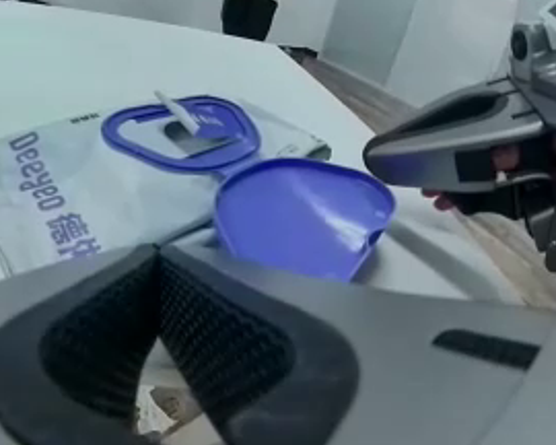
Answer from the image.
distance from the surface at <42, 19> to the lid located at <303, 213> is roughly 52 cm
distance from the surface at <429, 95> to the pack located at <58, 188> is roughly 432 cm
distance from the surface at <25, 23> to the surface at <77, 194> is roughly 43 cm
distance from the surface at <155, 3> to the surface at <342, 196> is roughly 311 cm
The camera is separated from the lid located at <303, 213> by 17 cm.
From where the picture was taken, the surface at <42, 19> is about 33 cm away.
